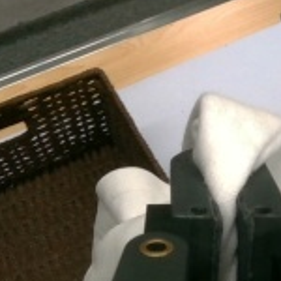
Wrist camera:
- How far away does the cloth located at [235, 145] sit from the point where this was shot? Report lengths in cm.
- Approx. 10.8 centimetres
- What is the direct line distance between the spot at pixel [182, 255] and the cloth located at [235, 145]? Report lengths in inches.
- Approx. 1.8 inches
